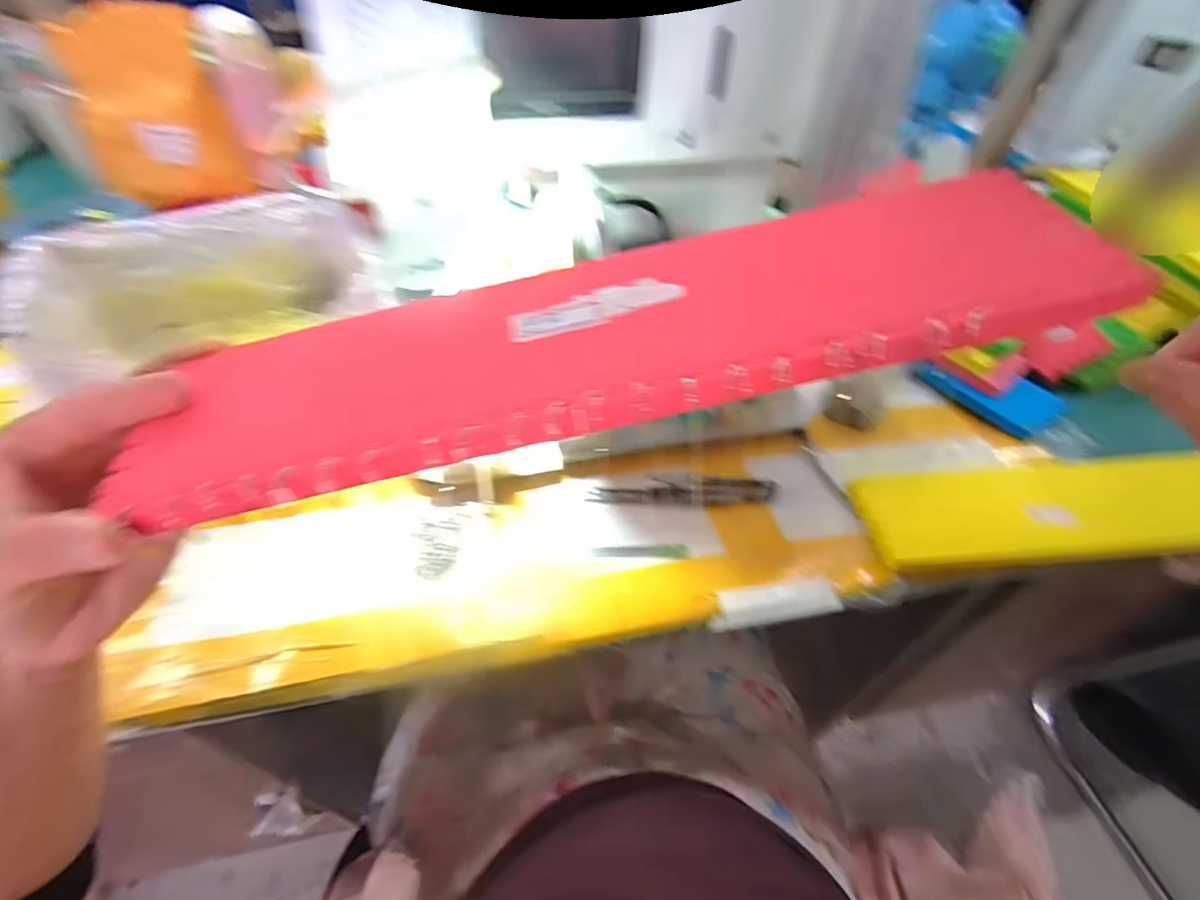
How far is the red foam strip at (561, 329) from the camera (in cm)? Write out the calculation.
Endpoints: (93, 503), (1143, 262)
Actual size ~ 37.6 cm
Size in the image = sqrt((1143 - 93)**2 + (503 - 262)**2) = 1077 px
Focal length ~ 530 px
Distance from the camera = focal length * actual size / size in the image = 530 * 37.6 / 1077 = 18.5 cm
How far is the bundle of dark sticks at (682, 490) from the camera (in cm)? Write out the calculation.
Endpoints: (590, 492), (777, 491)
Actual size ~ 15.0 cm
Size in the image = sqrt((777 - 590)**2 + (492 - 491)**2) = 187 px
Distance from the camera = focal length * actual size / size in the image = 530 * 15.0 / 187 = 42.5 cm
